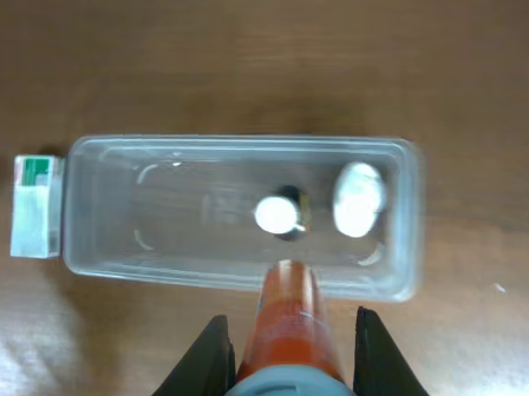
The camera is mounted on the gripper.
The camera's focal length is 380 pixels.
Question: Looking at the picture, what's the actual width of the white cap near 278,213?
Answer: 0.035 m

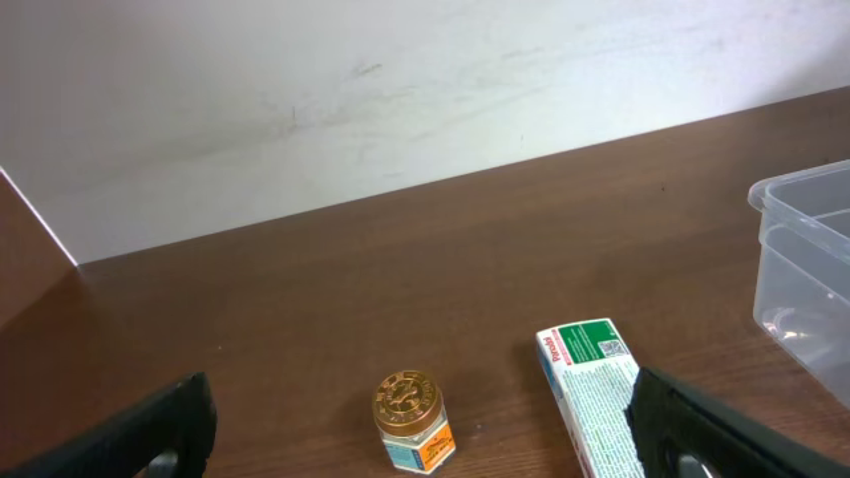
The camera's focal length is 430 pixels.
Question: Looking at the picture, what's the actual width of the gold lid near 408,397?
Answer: 0.039 m

